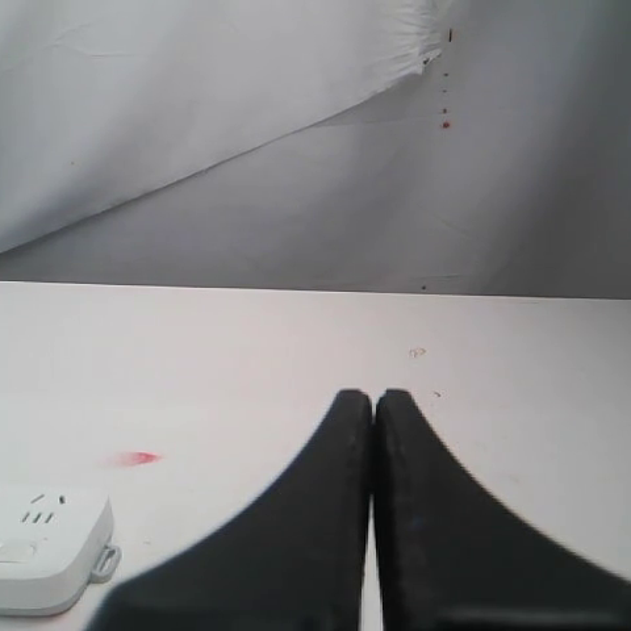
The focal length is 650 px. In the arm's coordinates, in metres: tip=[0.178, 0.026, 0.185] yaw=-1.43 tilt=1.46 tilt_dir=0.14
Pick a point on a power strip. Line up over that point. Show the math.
Power strip: at (17, 533)
Spot straight below the gripper: below the picture
Error right in the picture ~ -0.178 m
Error up in the picture ~ 0.158 m
Picture right, in the arm's axes = (cos(yaw), sin(yaw)) = (cos(-1.43), sin(-1.43)) = (0.140, -0.990)
Picture up, in the arm's axes = (-sin(yaw), cos(yaw)) = (0.990, 0.140)
Move = error right * picture right + error up * picture up = -0.178 * (0.140, -0.990) + 0.158 * (0.990, 0.140) = (0.132, 0.198) m
Goal = tip + move = (0.178, 0.026) + (0.132, 0.198) = (0.310, 0.224) m
Length of the move = sqrt(0.132**2 + 0.198**2) = 0.238 m
Already lined up (within 0.02 m)? 0.238 >= 0.02, so no
